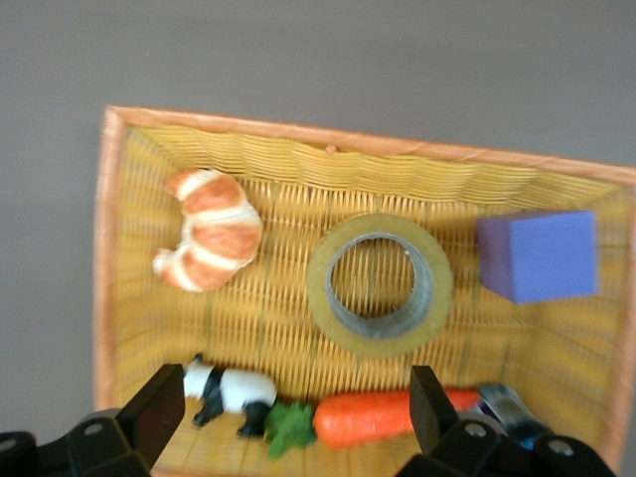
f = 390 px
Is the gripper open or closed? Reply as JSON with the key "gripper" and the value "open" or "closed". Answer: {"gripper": "open"}
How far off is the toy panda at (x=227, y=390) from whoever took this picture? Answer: Roughly 12.6 inches from the viewpoint.
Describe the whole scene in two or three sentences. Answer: A yellow woven basket with a pinkish-brown rim sits on a plain grey surface, with black gripper fingers reaching in from the bottom of the view. Inside it are a croissant, a roll of tape, a purple-blue block, a toy panda and an orange carrot with a green top. An object with a dark, shiny part lies partly hidden near the right-hand finger.
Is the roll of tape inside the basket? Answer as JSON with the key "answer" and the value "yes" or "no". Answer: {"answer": "yes"}
